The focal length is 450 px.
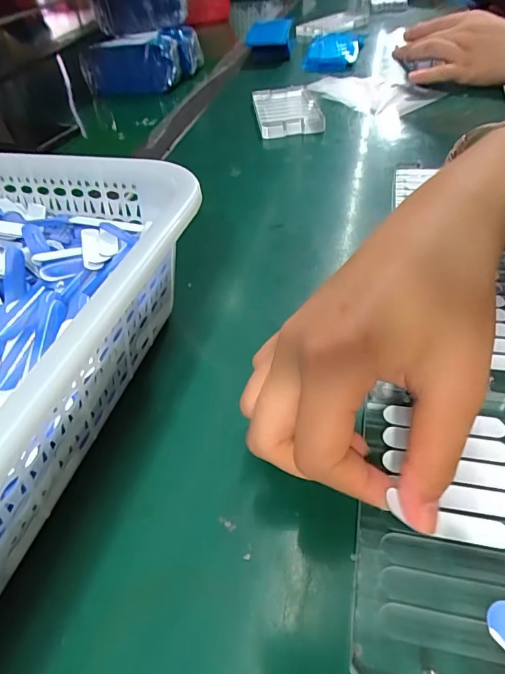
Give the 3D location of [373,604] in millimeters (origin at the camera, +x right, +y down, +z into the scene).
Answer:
(42, 94, 156)

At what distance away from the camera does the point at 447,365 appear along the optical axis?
152 millimetres

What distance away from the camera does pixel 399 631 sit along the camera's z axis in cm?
15.0

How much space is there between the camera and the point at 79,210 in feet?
0.93

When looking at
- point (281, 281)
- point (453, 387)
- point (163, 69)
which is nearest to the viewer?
point (453, 387)

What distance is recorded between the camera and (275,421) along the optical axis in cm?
16.9

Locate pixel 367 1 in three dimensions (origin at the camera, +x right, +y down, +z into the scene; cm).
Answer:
(24.6, -72.1, 95.9)

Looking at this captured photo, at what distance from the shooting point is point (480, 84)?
522 mm

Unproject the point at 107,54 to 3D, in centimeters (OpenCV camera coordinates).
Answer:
(-20.5, -39.9, 63.0)

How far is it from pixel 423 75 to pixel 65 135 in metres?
0.42

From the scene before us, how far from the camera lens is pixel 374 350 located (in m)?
0.14

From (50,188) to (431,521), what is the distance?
0.28 m

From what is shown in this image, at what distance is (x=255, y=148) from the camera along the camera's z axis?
1.521 ft

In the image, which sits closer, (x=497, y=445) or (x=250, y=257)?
(x=497, y=445)

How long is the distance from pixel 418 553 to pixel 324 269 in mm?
196

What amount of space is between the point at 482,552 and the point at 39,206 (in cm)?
30.5

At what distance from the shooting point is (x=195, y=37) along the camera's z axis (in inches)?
25.89

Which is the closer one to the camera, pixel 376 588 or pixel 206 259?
pixel 376 588

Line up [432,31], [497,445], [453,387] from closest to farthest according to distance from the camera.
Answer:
[453,387] → [497,445] → [432,31]

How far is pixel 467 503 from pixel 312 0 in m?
1.37

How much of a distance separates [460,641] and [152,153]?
18.32 inches

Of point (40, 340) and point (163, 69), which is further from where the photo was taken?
point (163, 69)

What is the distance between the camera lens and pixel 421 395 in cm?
15.9
